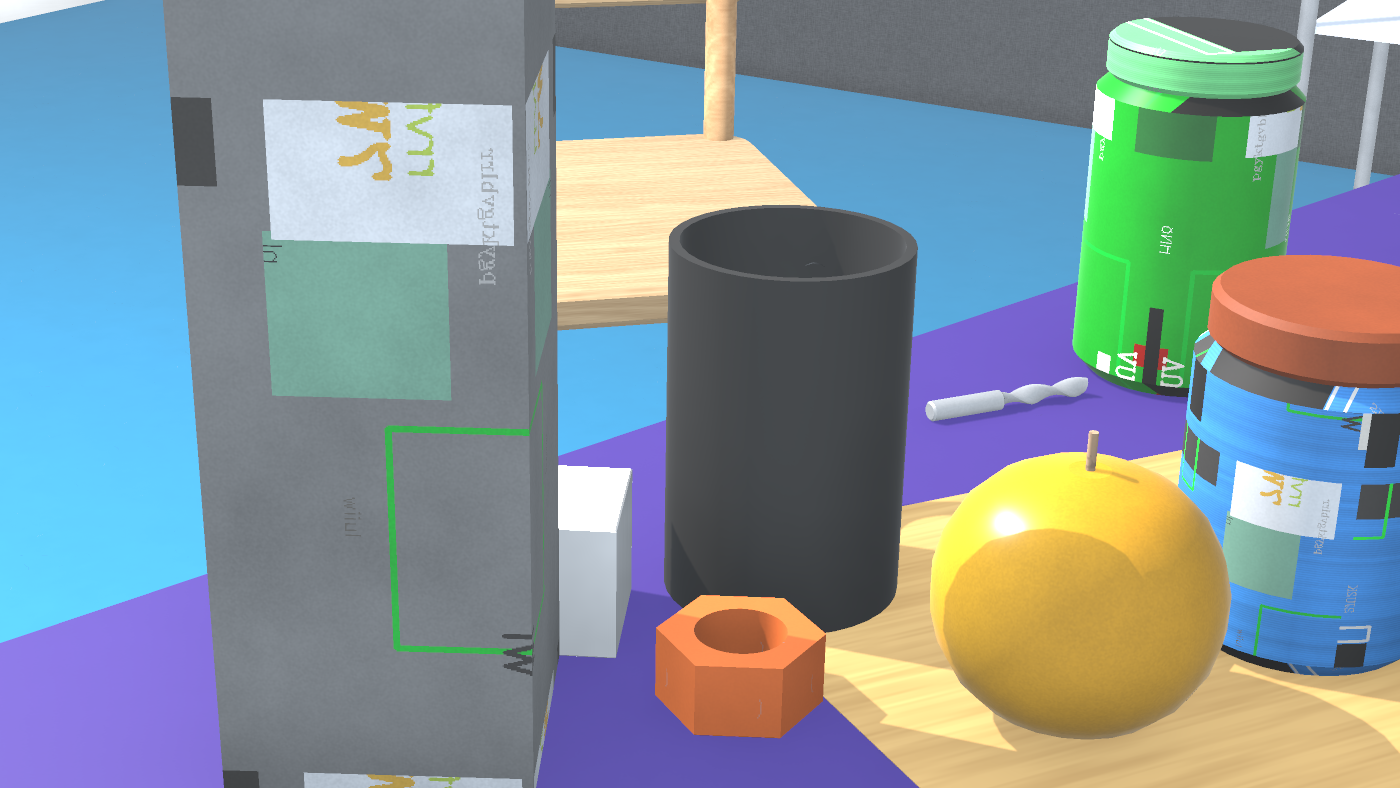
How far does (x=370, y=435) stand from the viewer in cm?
46.8

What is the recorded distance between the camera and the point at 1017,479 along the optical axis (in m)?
0.523

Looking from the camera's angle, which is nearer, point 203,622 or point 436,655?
point 436,655

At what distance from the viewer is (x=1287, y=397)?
53.9 cm

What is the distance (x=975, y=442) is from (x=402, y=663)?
0.281 meters

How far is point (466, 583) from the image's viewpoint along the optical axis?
482mm

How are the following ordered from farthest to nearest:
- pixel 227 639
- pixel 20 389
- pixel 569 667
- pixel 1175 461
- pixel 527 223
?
pixel 20 389 → pixel 1175 461 → pixel 569 667 → pixel 227 639 → pixel 527 223

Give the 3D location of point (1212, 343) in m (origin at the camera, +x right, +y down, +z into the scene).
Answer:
(0.139, -0.014, 0.566)

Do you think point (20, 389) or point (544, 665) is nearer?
point (544, 665)

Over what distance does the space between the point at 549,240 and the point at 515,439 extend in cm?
6.0

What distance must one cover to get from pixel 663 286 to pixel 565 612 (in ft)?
3.204

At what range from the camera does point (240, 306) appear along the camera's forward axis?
0.458m

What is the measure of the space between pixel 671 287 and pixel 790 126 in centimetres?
322.6

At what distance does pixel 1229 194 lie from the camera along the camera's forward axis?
0.721 m

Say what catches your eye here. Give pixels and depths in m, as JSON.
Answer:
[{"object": "mug", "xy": [788, 408], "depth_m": 0.558}]

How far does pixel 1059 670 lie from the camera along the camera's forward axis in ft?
1.646

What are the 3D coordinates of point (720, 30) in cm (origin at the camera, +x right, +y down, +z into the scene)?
(1.8, -32.6, 187.0)

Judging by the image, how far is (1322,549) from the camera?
0.548m
